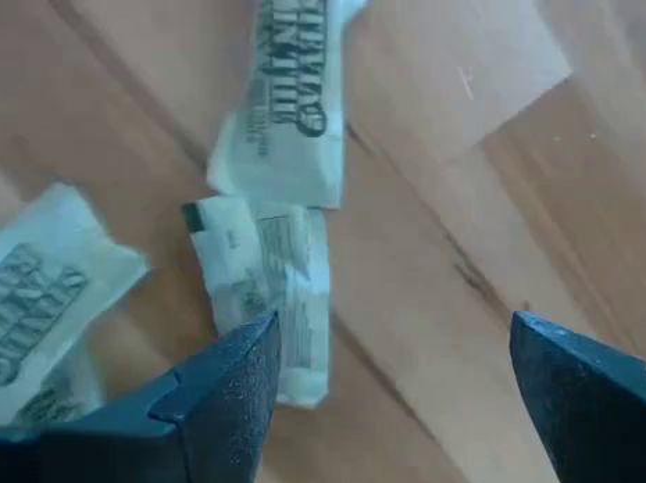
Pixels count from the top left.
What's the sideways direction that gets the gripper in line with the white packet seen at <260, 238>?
left

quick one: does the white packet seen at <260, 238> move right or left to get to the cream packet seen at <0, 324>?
left

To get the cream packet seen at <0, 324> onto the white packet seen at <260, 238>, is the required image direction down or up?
up

